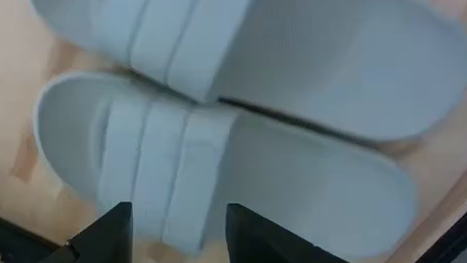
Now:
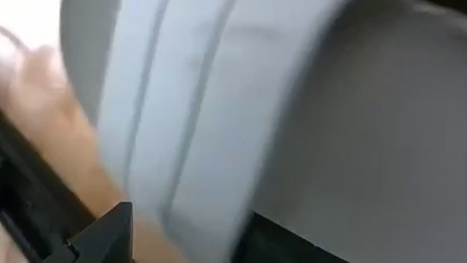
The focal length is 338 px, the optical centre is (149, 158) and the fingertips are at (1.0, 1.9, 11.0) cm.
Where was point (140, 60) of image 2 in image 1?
[132, 160]
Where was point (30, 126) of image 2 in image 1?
out of view
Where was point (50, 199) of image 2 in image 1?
[23, 246]
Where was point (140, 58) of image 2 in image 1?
[132, 159]
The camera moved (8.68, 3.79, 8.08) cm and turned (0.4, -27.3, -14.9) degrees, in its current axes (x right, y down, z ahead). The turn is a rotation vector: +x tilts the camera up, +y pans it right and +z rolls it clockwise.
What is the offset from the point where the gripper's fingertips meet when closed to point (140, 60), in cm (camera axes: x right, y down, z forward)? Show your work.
Match in image 1: (132, 160)
Lens distortion: small
With the camera's turn undone = (132, 160) rotated by (-0.4, 27.3, 14.9) degrees = (300, 180)
Disparity in x = 300 - 140 = 160 px
Pixels from centre = 300 - 149 = 151 px
Depth = (focal length * move right - pixels from centre * move ahead) / disparity = (338 * 8.68 - 151 * 8.08) / 160 = (2933.84 - 1220.08) / 160 = 1713.76 / 160 = 10.7 cm
Right of the camera = (x - centre x) * depth / focal length = (140 - 149) * 10.7 / 338 = -0.3 cm
Down from the camera = (y - centre y) * depth / focal length = (60 - 158) * 10.7 / 338 = -3.1 cm
Offset = (right, down, depth) - fingertips = (-0.3, -3.1, 10.7) - (1.0, 1.9, 11.0) = (-1.3, -5.0, -0.3) cm
If I closed now, would that point be between the fingertips? no
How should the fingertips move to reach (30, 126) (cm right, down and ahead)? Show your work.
Match in image 1: out of view, so can't triangulate
Depth: about 25.3 cm
Right of the camera = (x - centre x) * depth / focal length = (30 - 149) * 25.3 / 338 = -8.9 cm
Down from the camera = (y - centre y) * depth / focal length = (126 - 158) * 25.3 / 338 = -2.4 cm
Offset = (right, down, depth) - fingertips = (-8.9, -2.4, 25.3) - (1.0, 1.9, 11.0) = (-9.9, -4.3, 14.3) cm
If I closed now, would that point be between the fingertips? no
